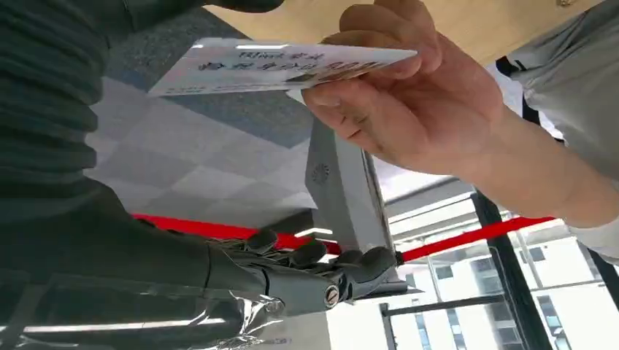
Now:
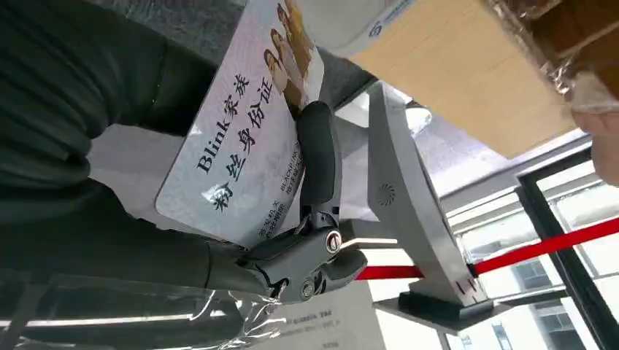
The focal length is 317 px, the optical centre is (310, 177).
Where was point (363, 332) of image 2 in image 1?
[310, 320]
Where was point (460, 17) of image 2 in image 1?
out of view
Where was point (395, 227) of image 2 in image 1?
[326, 207]
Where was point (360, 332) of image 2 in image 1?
[307, 320]
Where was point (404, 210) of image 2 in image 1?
[334, 190]
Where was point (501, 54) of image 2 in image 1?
out of view
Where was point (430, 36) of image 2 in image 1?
out of view
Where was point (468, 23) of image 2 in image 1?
out of view
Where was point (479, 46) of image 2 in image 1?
out of view
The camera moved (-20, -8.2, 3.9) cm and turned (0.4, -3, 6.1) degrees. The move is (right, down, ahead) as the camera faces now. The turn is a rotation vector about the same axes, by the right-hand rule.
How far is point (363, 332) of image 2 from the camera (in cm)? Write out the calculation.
Same point in image 1: (310, 320)
Lens distortion: small
Without the rotation = (310, 320) rotated by (-0.4, 3, -6.1) degrees = (342, 321)
Disparity in x = 342 - 363 = -21 px
Pixels from centre = 342 - 310 = 32 px
Depth = (focal length * move right - pixels from centre * move ahead) / disparity = (317 * (-20) - 32 * 3.9) / (-21) = (-6340 - 124.8) / (-21) = -6464.8 / (-21) = 307.8 cm
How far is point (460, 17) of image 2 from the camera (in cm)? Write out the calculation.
Same point in image 1: out of view, so can't triangulate
Depth ≈ 24.6 cm
